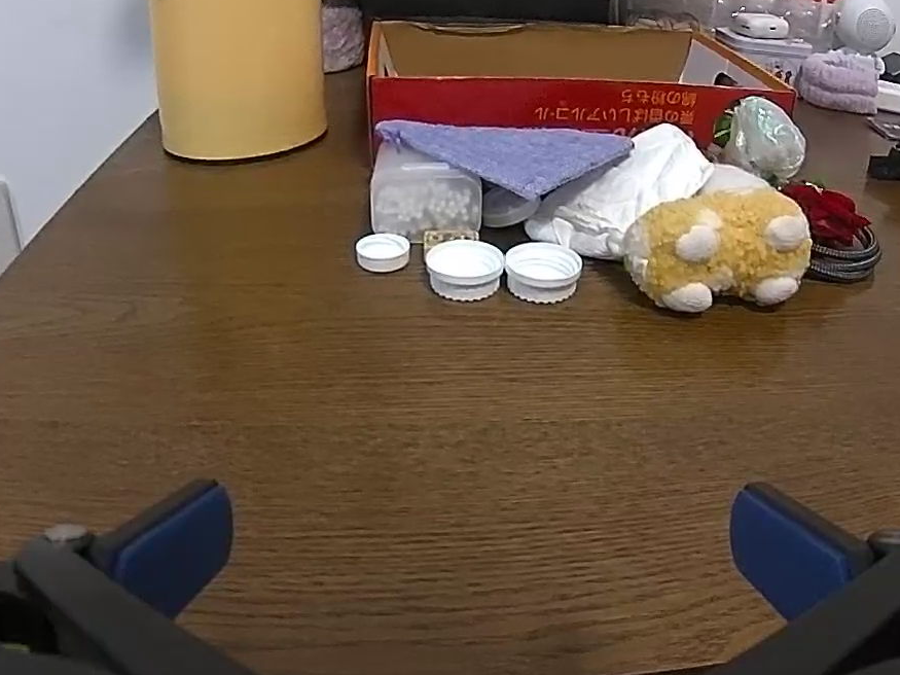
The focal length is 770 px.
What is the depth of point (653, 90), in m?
0.529
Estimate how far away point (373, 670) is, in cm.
21.4
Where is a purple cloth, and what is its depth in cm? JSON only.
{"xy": [839, 77], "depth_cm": 75.6}
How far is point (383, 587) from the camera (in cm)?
24.2
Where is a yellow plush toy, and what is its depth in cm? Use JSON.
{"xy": [708, 245], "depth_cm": 36.7}
